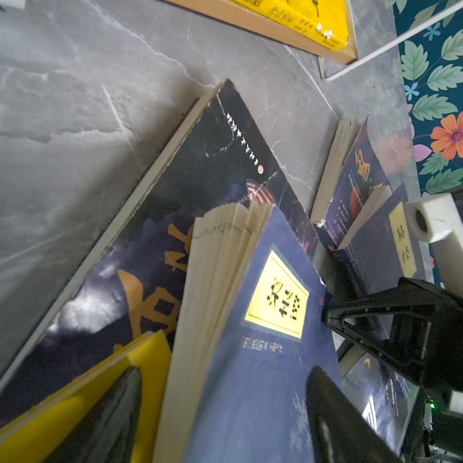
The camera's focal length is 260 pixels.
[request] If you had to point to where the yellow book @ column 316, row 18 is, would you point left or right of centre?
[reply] right
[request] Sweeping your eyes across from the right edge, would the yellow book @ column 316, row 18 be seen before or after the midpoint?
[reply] before
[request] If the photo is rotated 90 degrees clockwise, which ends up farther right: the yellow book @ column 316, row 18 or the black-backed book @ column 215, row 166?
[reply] the yellow book
